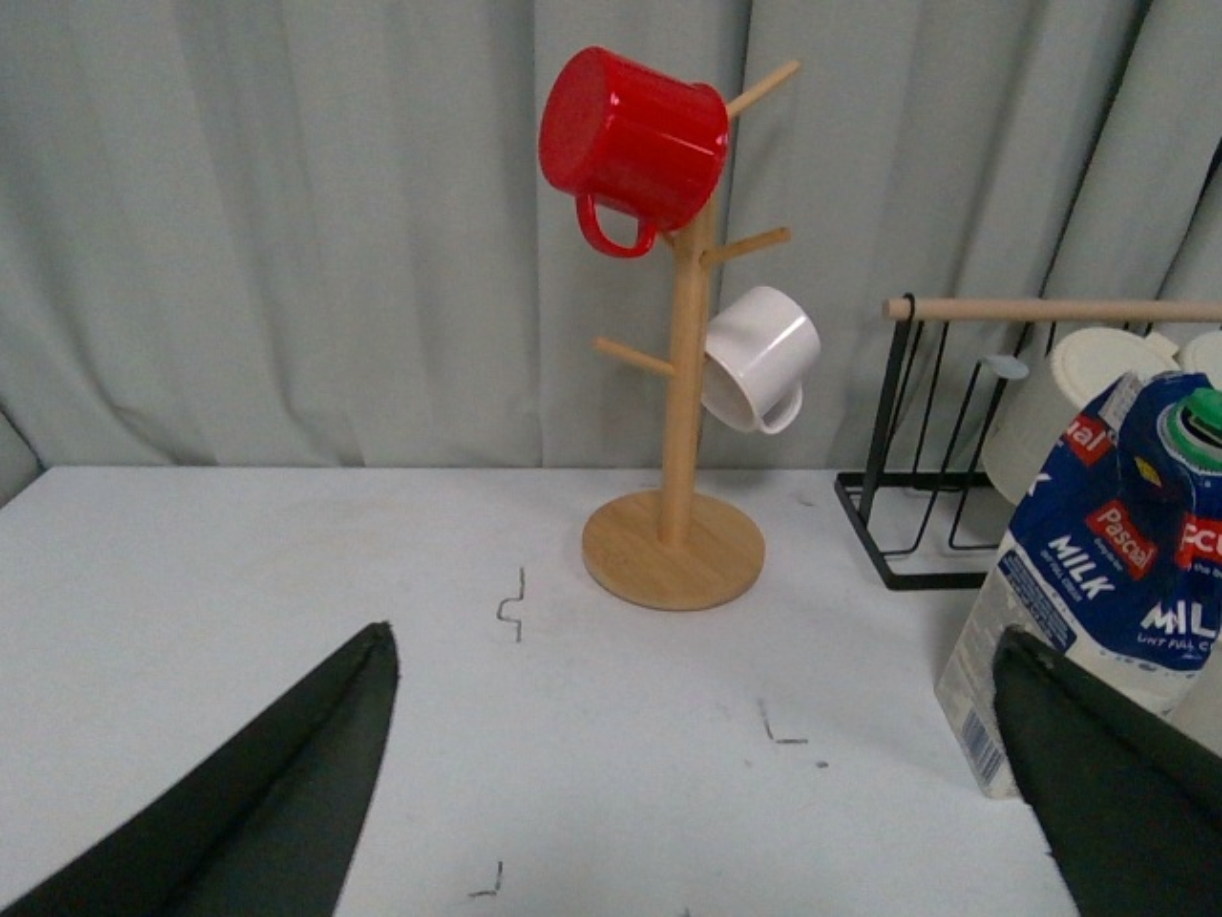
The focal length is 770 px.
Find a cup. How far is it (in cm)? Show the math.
Pixel: (760, 342)
Endpoints: (733, 426), (780, 293)
Size in the image = √((780 - 733)² + (426 - 293)²) = 141 px
Physical size ≈ 8.9 cm
Distance = focal length · physical size / size in the image = 770 · 8.9 / 141 = 48.6 cm
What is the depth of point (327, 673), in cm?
8.6
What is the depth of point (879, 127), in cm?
46.0
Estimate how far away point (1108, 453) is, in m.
0.33
